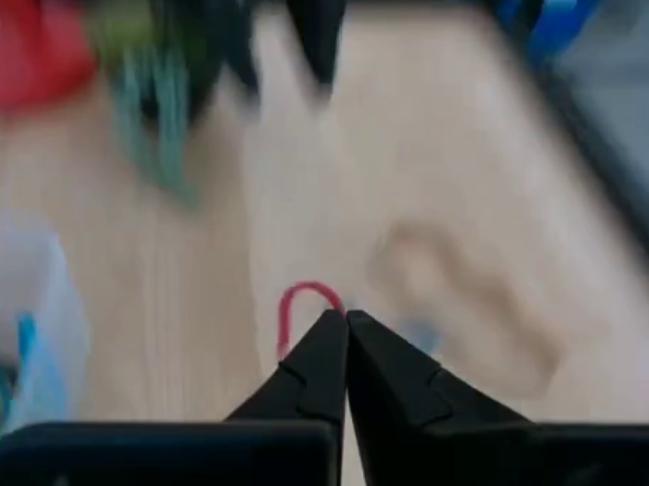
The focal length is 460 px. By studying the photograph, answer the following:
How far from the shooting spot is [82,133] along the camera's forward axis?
1.208 ft

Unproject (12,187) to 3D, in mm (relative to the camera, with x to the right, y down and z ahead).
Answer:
(-234, -42, 328)

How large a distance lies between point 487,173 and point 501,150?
0.113 ft

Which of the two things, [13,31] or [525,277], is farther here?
[13,31]

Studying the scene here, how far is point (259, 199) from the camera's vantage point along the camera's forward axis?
0.351 meters

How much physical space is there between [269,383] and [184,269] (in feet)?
0.837

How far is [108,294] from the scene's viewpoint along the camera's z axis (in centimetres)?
29.0

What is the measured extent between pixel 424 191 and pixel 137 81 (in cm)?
23.5

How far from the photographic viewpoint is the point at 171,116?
336 mm

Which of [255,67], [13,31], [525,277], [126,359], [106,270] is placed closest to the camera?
[255,67]

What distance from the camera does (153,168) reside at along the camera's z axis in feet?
1.157

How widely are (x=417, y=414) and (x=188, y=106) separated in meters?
0.340

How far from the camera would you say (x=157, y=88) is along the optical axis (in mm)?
330

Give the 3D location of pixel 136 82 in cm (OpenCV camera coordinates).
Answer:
(-13.7, -11.7, 32.7)

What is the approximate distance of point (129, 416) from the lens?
0.250m

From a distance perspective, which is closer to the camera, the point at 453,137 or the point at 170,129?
the point at 170,129

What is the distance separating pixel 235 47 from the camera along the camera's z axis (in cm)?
18.3

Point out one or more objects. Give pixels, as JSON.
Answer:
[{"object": "band", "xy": [303, 307]}]
